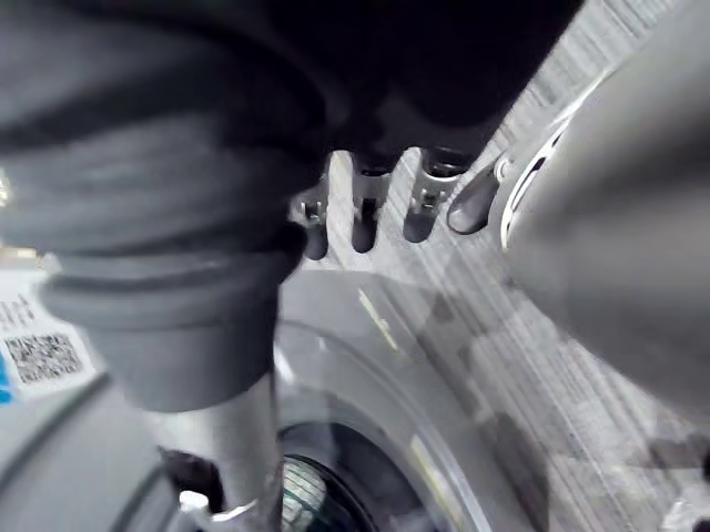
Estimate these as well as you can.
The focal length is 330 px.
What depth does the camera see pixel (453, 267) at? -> The depth is 576 mm.
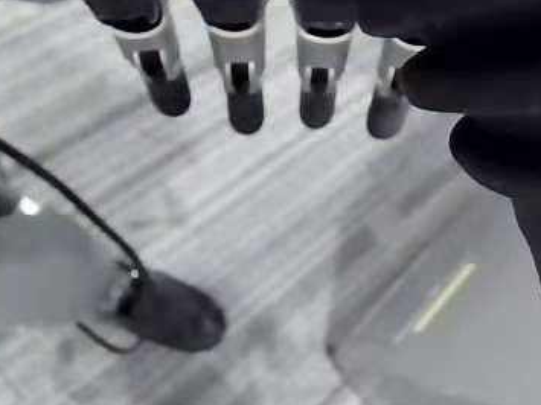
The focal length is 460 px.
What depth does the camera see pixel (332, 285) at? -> The depth is 572 mm.
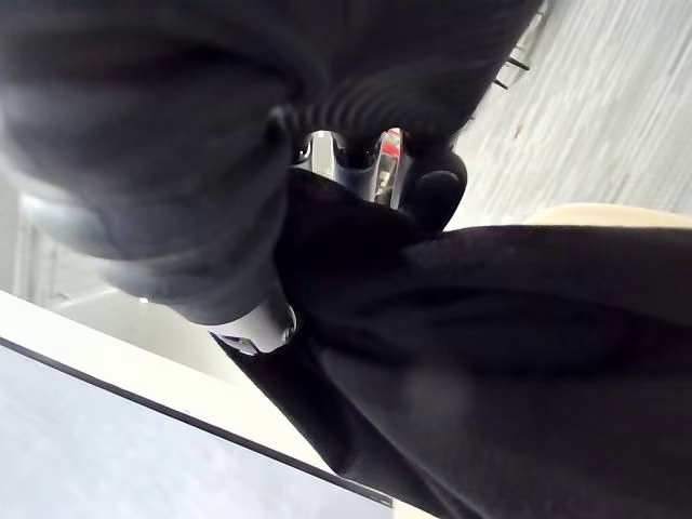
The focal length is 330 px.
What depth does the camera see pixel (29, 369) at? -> The depth is 441 mm.
